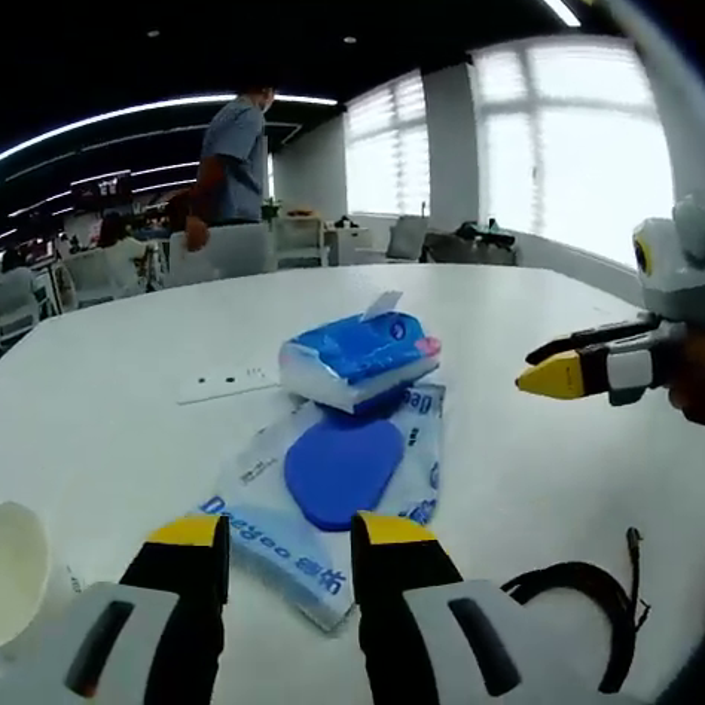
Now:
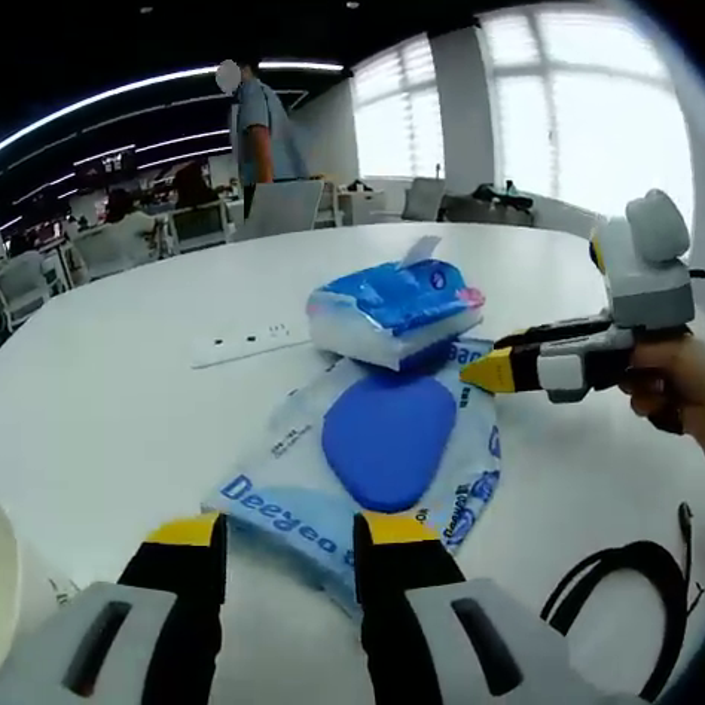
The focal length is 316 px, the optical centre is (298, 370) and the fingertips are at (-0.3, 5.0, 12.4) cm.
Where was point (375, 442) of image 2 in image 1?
[329, 474]
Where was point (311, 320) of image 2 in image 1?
[281, 368]
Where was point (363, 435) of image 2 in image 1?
[319, 467]
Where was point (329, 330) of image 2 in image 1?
[296, 377]
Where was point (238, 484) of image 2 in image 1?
[213, 503]
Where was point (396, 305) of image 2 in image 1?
[354, 356]
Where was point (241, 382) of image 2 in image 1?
[217, 419]
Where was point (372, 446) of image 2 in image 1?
[326, 477]
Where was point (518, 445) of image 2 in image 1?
[457, 478]
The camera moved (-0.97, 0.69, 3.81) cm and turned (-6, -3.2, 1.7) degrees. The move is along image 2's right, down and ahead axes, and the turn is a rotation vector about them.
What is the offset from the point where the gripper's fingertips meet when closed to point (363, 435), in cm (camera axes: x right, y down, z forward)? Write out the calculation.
In image 1: (319, 467)
Lens distortion: small
With the camera's turn undone = (319, 467) rotated by (6, 3.2, -1.7) degrees = (338, 431)
Parallax in x = 338 - 363 = -25 px
Pixels from centre = 338 - 298 = 40 px
Depth = (focal length · move right - pixels from centre · move ahead) / parallax = (316 · (-0.97) - 40 · 3.81) / (-25) = (-306.52 - 152.4) / (-25) = -458.92 / (-25) = 18.4 cm
Right of the camera ≈ 3.9 cm
Down from the camera ≈ 3.9 cm
Offset = (right, down, depth) - fingertips = (3.9, 3.9, 18.4) - (-0.3, 5.0, 12.4) = (4.2, -1.1, 6.0) cm
Between the fingers? no
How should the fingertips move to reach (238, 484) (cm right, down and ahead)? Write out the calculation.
In image 1: (213, 503)
Lens distortion: too large to triangulate
Depth by eye ≈ 14.2 cm
Right of the camera ≈ -2.9 cm
Down from the camera ≈ 5.4 cm
Offset = (right, down, depth) - fingertips = (-2.9, 5.4, 14.2) - (-0.3, 5.0, 12.4) = (-2.6, 0.4, 1.8) cm
Between the fingers? no
